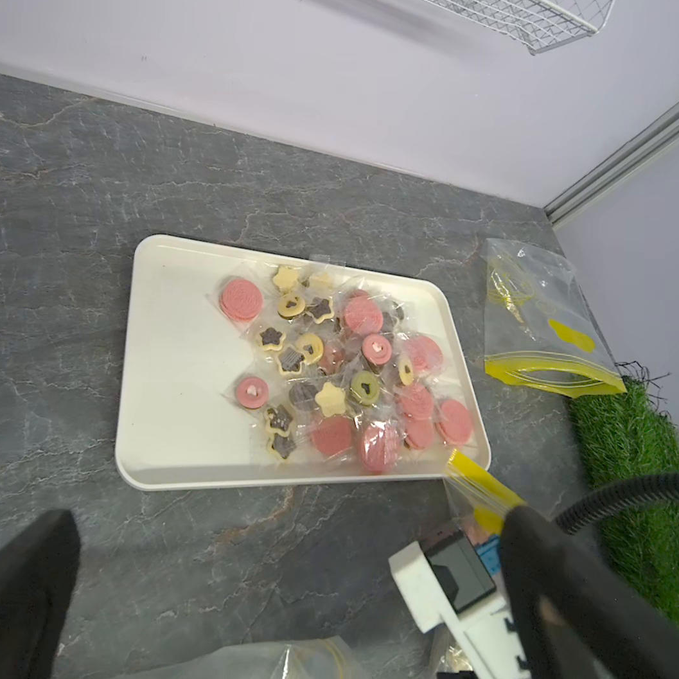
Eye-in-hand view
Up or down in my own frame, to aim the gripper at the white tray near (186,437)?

Down.

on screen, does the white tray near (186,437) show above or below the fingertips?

Above.

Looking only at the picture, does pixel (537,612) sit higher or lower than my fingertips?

Lower.

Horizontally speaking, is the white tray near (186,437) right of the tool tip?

No.

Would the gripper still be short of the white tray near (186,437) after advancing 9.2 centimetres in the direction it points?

Yes.

